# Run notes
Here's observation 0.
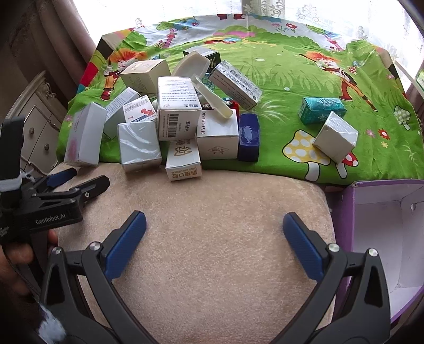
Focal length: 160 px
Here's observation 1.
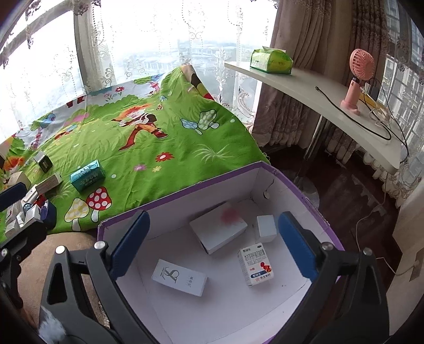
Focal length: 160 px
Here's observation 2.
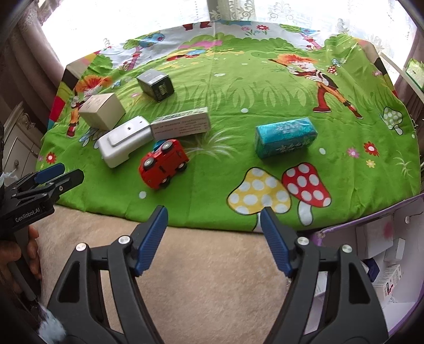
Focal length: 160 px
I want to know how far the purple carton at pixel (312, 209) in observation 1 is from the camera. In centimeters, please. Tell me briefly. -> Around 21.4 cm.
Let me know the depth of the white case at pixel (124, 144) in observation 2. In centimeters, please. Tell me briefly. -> Maybe 19.5 cm.
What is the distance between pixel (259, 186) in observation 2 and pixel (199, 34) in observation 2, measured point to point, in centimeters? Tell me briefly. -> Close to 54.8 cm.
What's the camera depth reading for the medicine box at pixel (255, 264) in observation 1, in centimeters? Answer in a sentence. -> It's roughly 22.4 cm from the lens.
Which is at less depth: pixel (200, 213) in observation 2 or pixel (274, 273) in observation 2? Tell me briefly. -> pixel (274, 273) in observation 2
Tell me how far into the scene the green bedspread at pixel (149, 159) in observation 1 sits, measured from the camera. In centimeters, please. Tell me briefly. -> Depth: 30.0 cm.
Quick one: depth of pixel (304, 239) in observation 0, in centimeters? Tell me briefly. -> Estimated at 7.4 cm.
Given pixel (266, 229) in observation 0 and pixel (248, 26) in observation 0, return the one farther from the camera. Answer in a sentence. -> Pixel (248, 26) in observation 0 is more distant.
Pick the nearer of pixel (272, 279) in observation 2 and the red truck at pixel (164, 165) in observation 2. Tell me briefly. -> Pixel (272, 279) in observation 2, it seems.
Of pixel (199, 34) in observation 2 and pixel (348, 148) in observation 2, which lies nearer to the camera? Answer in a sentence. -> Pixel (348, 148) in observation 2 is nearer.
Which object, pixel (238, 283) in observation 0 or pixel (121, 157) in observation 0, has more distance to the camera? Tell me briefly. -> Farther: pixel (121, 157) in observation 0
